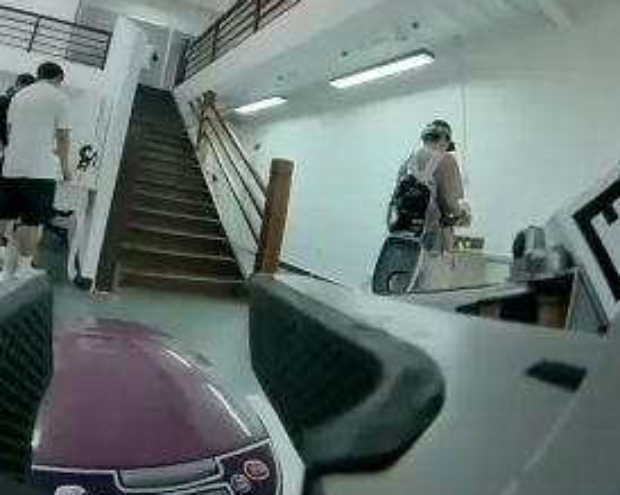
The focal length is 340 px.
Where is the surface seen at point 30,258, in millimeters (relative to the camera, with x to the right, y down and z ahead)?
(-1887, 234, 1945)

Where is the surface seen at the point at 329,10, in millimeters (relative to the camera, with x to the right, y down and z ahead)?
(311, -1897, 2517)

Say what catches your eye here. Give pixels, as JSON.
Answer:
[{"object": "rice cooker", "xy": [143, 412]}]

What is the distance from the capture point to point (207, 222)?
3.517 metres

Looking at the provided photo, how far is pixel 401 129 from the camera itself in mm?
3620

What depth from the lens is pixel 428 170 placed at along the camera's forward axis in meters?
2.473

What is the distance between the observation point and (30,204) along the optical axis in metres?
1.807

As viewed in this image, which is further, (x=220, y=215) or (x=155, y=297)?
(x=220, y=215)

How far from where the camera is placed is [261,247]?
3.092m

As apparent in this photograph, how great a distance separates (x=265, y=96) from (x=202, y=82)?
1.006 metres

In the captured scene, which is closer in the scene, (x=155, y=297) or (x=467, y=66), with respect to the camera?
(x=155, y=297)

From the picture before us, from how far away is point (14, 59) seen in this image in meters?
3.680

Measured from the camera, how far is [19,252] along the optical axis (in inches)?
73.74

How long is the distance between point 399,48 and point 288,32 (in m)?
1.154

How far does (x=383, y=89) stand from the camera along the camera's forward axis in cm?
373.1

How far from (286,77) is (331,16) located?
75.68 inches

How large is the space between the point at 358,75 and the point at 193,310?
262.7 cm

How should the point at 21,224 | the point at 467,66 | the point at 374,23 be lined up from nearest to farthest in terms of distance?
the point at 21,224 < the point at 374,23 < the point at 467,66
